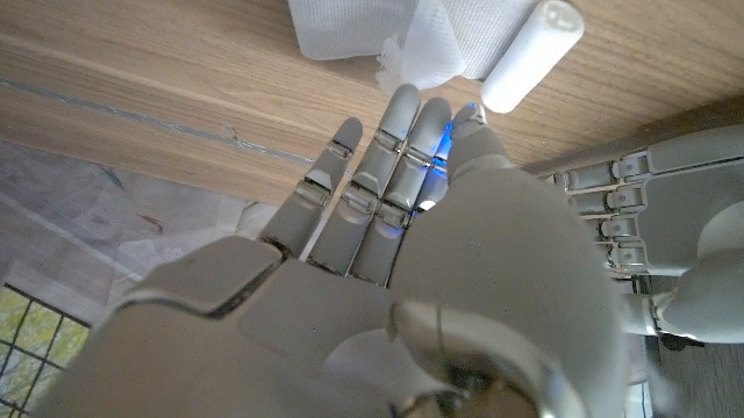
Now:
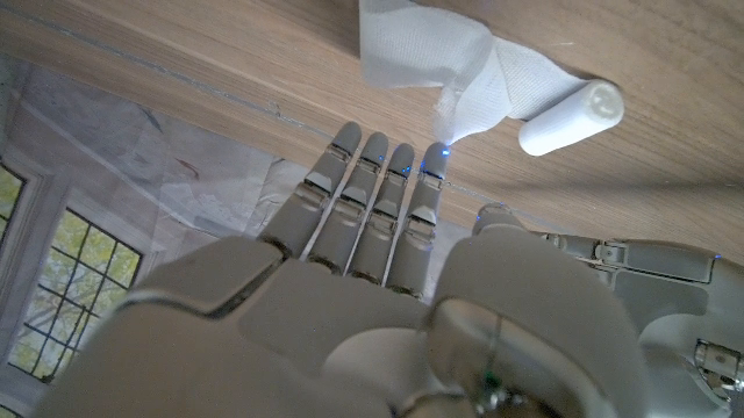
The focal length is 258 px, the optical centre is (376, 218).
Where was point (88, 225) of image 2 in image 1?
[29, 301]
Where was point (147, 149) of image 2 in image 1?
[105, 208]
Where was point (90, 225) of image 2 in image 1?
[31, 301]
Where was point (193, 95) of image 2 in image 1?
[148, 138]
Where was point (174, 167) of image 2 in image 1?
[136, 224]
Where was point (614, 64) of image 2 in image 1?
out of view
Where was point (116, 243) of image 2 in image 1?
[62, 317]
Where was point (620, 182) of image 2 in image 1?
[598, 145]
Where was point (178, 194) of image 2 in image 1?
[139, 252]
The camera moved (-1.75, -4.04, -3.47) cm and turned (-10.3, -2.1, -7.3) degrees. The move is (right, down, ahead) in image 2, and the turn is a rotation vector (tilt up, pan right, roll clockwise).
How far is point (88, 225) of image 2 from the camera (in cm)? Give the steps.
Match in image 1: (29, 301)
Lens distortion: small
Without the rotation = (29, 301) rotated by (10.3, 2.1, 7.3) degrees = (58, 209)
Parallax in x = 58 - 88 = -30 px
Pixels from centre = 58 - 376 = -318 px
Depth = (focal length · move right - pixels from centre · move ahead) / parallax = (258 · (-1.75) - (-318) · (-3.47)) / (-30) = (-451.5 - 1103.46) / (-30) = -1554.96 / (-30) = 51.8 cm
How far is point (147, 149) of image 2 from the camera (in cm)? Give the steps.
Match in image 1: (105, 208)
Lens distortion: small
Without the rotation = (105, 208) rotated by (10.3, 2.1, 7.3) degrees = (122, 128)
Parallax in x = 122 - 147 = -25 px
Pixels from centre = 122 - 376 = -254 px
Depth = (focal length · move right - pixels from centre · move ahead) / parallax = (258 · (-1.75) - (-254) · (-3.47)) / (-25) = (-451.5 - 881.38) / (-25) = -1332.88 / (-25) = 53.3 cm
